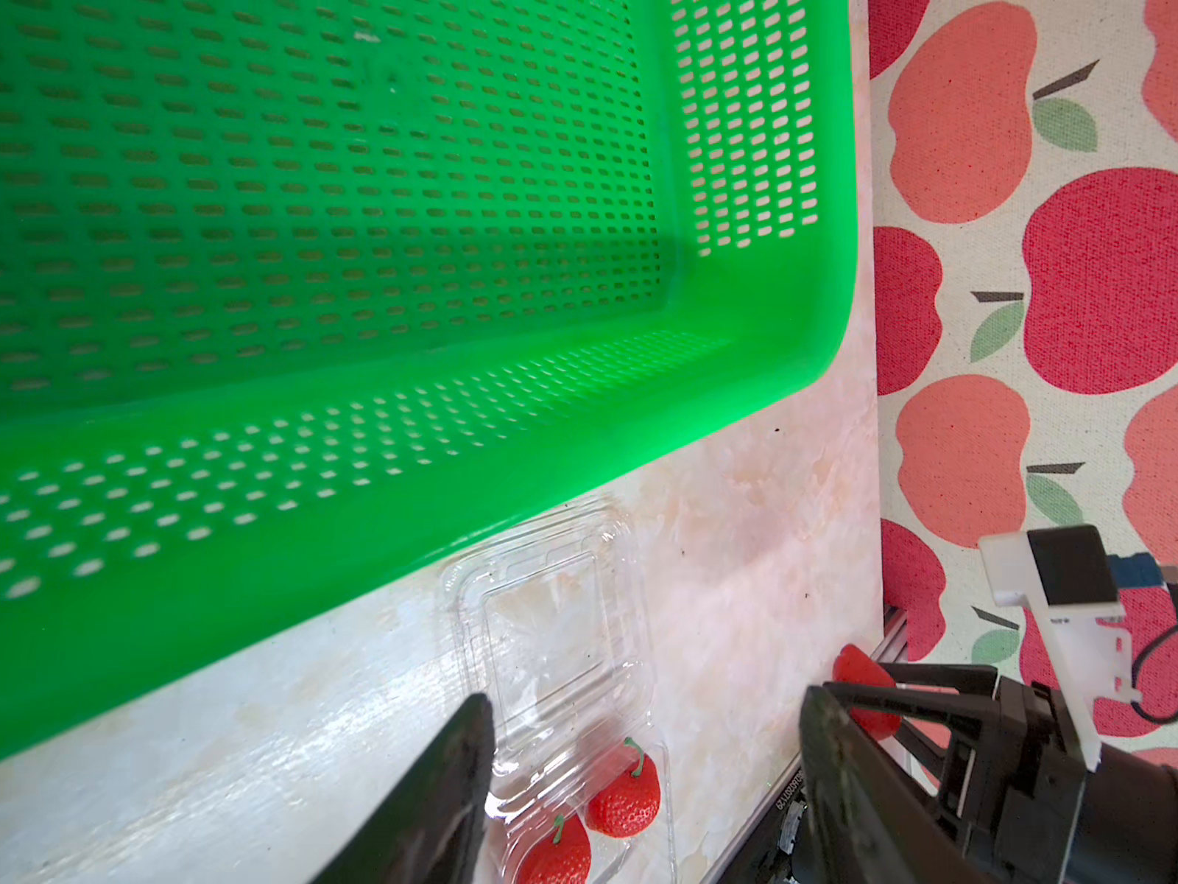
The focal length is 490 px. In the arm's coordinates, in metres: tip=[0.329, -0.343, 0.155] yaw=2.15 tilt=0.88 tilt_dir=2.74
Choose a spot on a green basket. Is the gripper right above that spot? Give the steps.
Green basket: at (371, 265)
Spot straight below the gripper: (389, 566)
Error right in the picture ≈ -0.006 m
Error up in the picture ≈ 0.106 m
Picture right, in the arm's axes = (cos(yaw), sin(yaw)) = (cos(2.15), sin(2.15)) = (-0.547, 0.837)
Picture up, in the arm's axes = (-sin(yaw), cos(yaw)) = (-0.837, -0.547)
Move = error right × picture right + error up × picture up = -0.006 × (-0.547, 0.837) + 0.106 × (-0.837, -0.547) = (-0.085, -0.063) m
Goal = tip + move = (0.329, -0.343) + (-0.085, -0.063) = (0.244, -0.406) m
Distance to move = √((-0.085)² + (-0.063)²) = 0.106 m
Lined up (within 0.02 m)? 0.106 ≥ 0.02, so no
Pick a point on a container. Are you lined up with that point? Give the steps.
Container: at (542, 591)
Spot straight below the gripper: (389, 566)
Error right in the picture ≈ 0.072 m
Error up in the picture ≈ -0.027 m
Picture right, in the arm's axes = (cos(yaw), sin(yaw)) = (cos(2.15), sin(2.15)) = (-0.547, 0.837)
Picture up, in the arm's axes = (-sin(yaw), cos(yaw)) = (-0.837, -0.547)
Move = error right × picture right + error up × picture up = 0.072 × (-0.547, 0.837) + (-0.027) × (-0.837, -0.547) = (-0.017, 0.075) m
Goal = tip + move = (0.329, -0.343) + (-0.017, 0.075) = (0.312, -0.268) m
Distance to move = √((-0.017)² + 0.075²) = 0.077 m
Lined up (within 0.02 m)? 0.077 ≥ 0.02, so no
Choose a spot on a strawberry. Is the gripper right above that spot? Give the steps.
Strawberry: at (621, 812)
Spot straight below the gripper: (389, 566)
Error right in the picture ≈ 0.099 m
Error up in the picture ≈ -0.130 m
Picture right, in the arm's axes = (cos(yaw), sin(yaw)) = (cos(2.15), sin(2.15)) = (-0.547, 0.837)
Picture up, in the arm's axes = (-sin(yaw), cos(yaw)) = (-0.837, -0.547)
Move = error right × picture right + error up × picture up = 0.099 × (-0.547, 0.837) + (-0.130) × (-0.837, -0.547) = (0.055, 0.154) m
Goal = tip + move = (0.329, -0.343) + (0.055, 0.154) = (0.384, -0.189) m
Distance to move = √(0.055² + 0.154²) = 0.164 m
Lined up (within 0.02 m)? 0.164 ≥ 0.02, so no
